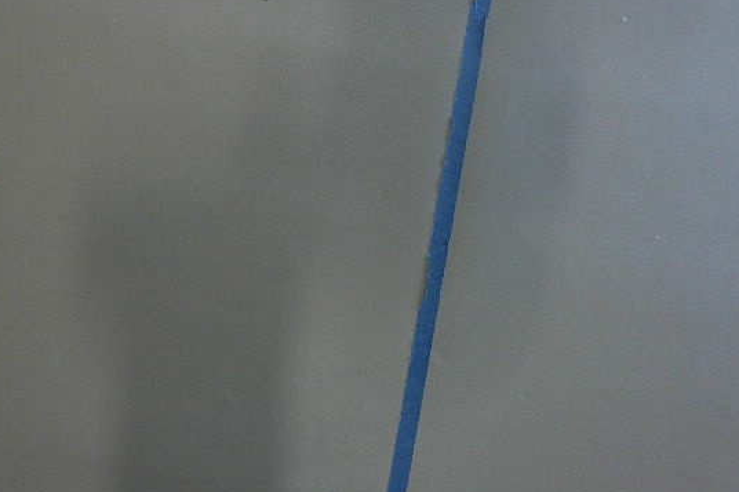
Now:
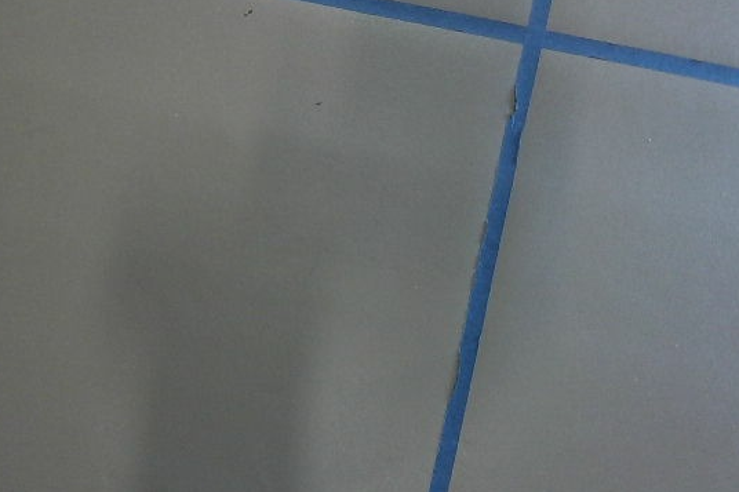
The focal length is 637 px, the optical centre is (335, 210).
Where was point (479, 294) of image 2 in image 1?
[447, 194]
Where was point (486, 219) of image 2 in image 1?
[451, 115]
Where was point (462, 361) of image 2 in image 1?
[432, 266]
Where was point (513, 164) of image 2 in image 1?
[478, 54]
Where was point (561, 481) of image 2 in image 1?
[540, 385]
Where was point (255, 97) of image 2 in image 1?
out of view
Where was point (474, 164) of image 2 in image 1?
[437, 56]
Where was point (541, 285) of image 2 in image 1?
[512, 182]
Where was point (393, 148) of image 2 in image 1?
[349, 43]
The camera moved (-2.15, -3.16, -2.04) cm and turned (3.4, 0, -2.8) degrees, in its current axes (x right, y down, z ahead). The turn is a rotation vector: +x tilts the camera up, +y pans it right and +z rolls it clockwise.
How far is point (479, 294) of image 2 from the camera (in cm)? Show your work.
In image 1: (447, 194)
Lens distortion: small
Corrected for the turn = (447, 194) rotated by (-3.4, 0, 2.8) degrees = (447, 237)
Shift in y = 237 - 294 = -57 px
Pixels from centre = 237 - 210 = 27 px
Depth = (focal length * move down - pixels from centre * move ahead) / shift = (637 * (-3.16) - 27 * (-2.04)) / (-57) = (-2012.92 - (-55.08)) / (-57) = -1957.84 / (-57) = 34.3 cm
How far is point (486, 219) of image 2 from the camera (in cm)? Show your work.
In image 1: (451, 115)
Lens distortion: small
Corrected for the turn = (451, 115) rotated by (-3.4, 0, 2.8) degrees = (454, 159)
Shift in y = 159 - 219 = -60 px
Pixels from centre = 159 - 210 = -51 px
Depth = (focal length * move down - pixels from centre * move ahead) / shift = (637 * (-3.16) - (-51) * (-2.04)) / (-60) = (-2012.92 - 104.04) / (-60) = -2116.96 / (-60) = 35.3 cm
